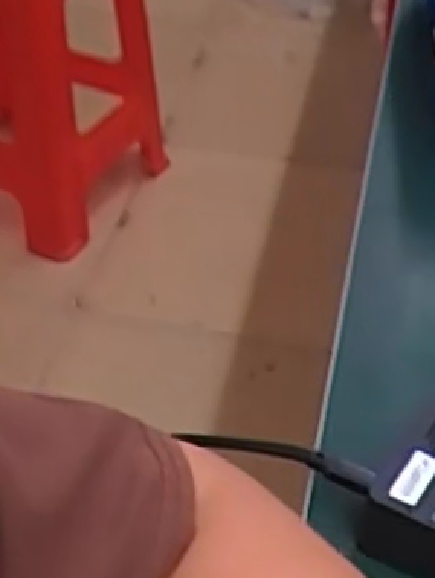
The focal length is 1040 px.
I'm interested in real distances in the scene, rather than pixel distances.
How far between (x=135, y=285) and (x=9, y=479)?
142.8cm

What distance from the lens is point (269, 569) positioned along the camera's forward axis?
297mm

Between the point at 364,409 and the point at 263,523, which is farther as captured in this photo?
the point at 364,409

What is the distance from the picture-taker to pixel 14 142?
169.9 centimetres

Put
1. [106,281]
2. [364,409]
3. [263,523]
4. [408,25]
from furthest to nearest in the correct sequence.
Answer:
1. [106,281]
2. [408,25]
3. [364,409]
4. [263,523]

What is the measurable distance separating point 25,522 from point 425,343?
0.911 feet

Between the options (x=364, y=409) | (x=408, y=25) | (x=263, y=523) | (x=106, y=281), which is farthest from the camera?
(x=106, y=281)

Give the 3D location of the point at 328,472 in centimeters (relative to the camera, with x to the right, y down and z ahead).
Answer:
(4.5, 7.3, 41.1)

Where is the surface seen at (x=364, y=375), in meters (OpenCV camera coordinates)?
(0.070, 0.042, 0.493)

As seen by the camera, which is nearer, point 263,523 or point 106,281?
point 263,523

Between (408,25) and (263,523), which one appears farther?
(408,25)

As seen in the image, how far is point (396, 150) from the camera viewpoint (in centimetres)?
64.2

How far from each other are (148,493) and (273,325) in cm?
126.3

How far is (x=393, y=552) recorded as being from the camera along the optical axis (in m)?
0.382

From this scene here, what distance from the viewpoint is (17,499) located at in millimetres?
267

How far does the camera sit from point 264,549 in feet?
0.998

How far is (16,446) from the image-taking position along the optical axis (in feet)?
0.930

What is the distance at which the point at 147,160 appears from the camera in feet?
6.150

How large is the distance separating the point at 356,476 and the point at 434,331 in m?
0.121

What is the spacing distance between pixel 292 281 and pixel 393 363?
48.08 inches

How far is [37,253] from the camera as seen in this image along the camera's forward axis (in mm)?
1727

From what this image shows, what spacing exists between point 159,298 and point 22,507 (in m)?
1.396

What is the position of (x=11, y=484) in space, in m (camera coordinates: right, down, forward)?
(-0.055, 0.052, 0.270)
